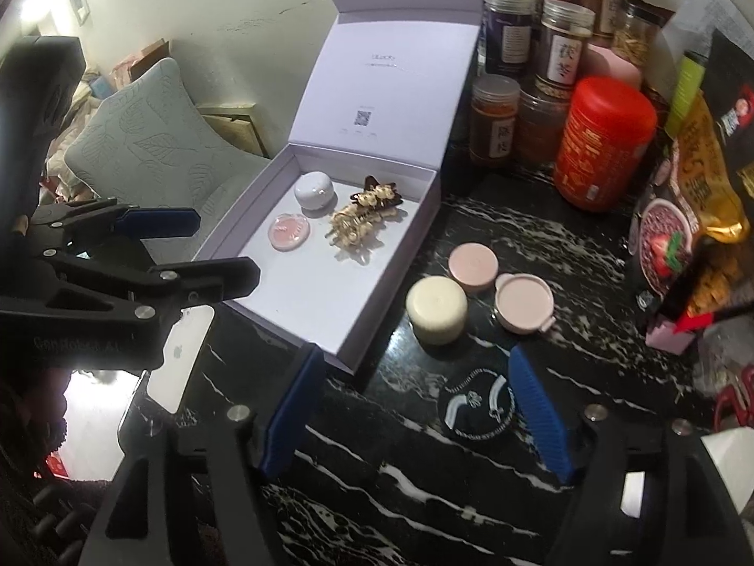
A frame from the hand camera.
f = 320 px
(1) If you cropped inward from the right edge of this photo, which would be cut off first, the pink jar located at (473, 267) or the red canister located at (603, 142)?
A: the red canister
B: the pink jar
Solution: A: the red canister
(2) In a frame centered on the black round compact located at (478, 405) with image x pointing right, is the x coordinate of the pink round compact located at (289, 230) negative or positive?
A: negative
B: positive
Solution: A: negative
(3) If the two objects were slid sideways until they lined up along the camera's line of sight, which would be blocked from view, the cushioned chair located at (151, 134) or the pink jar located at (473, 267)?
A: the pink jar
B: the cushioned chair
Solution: B: the cushioned chair
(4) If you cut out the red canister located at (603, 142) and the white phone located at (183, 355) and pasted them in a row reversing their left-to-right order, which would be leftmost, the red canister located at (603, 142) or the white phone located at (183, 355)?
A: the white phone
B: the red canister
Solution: B: the red canister
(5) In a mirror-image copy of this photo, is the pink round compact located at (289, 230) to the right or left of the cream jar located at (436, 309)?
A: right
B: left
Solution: A: right
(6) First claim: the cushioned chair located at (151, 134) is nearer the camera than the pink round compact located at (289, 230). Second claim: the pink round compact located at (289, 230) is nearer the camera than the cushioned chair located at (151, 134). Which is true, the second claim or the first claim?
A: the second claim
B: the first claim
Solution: A: the second claim
